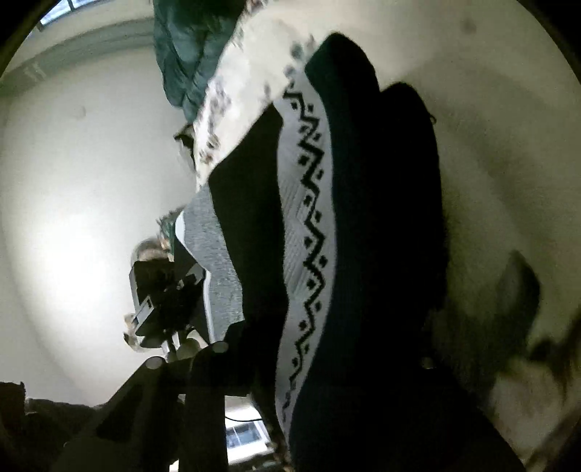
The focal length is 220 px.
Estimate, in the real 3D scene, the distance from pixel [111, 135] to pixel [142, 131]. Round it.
about 1 ft
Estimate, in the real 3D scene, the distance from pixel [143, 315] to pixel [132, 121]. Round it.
about 6 ft
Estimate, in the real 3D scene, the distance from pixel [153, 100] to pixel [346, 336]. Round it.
about 7 ft
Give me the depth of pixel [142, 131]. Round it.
about 4 ft
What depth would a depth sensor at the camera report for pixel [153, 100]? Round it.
about 4 ft
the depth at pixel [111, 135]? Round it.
about 4 ft
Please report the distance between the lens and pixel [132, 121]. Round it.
about 4 ft
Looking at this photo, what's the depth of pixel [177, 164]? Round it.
about 5 ft
